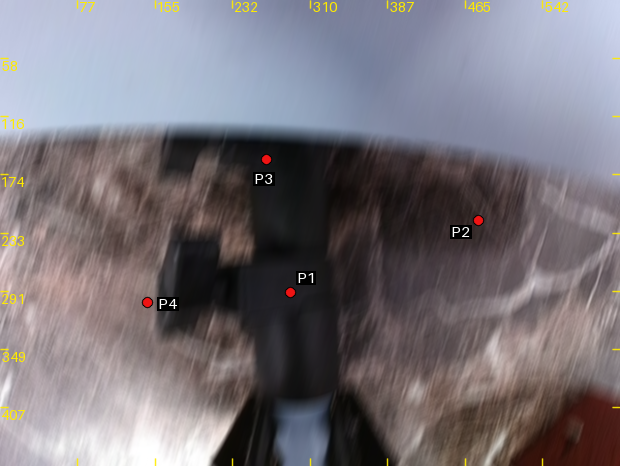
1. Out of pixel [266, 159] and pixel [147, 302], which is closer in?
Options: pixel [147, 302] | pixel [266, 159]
pixel [266, 159]
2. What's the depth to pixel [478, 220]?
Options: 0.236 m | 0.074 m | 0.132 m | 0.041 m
0.132 m
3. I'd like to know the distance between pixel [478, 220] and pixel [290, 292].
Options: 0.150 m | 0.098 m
0.098 m
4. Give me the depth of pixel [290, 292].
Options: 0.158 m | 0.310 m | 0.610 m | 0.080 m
0.080 m
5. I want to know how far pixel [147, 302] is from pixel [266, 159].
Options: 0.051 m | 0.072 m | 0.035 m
0.072 m
